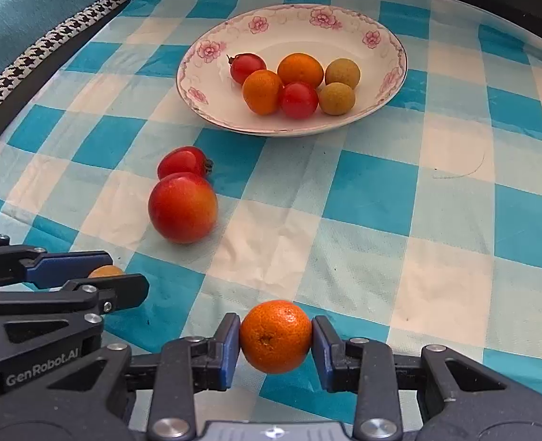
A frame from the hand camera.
Operator: What's the length of the vector from the small orange mandarin located at [275, 336] to the surface at [511, 276]? I need it in inches. Leave out the unit.
Robot: 6
Operator: Please report the distance between the lens and the small orange mandarin located at [275, 336]. I need it in inches. Leave out the unit.
Robot: 5
Operator: Report the depth value at the surface at [157, 224]. I need it in inches. Leave out the unit.
Robot: 8
Operator: is the surface at [511, 276] nearer to camera compared to the surface at [147, 144]
Robot: Yep.
